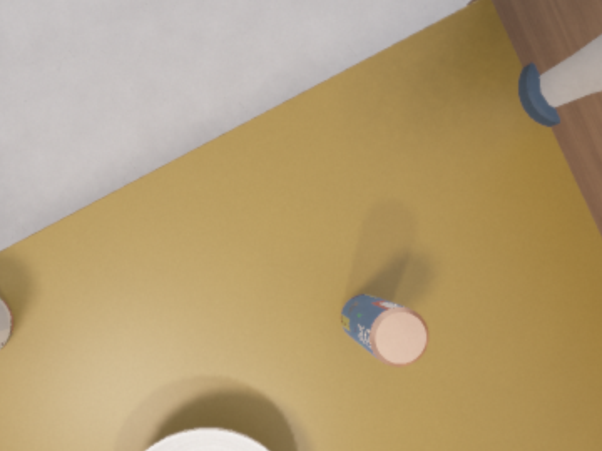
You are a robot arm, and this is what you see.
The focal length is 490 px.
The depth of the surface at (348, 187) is 22 inches.
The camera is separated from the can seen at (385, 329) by 17 inches.
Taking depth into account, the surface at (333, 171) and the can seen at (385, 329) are 8 inches apart.
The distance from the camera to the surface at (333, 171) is 22 inches.
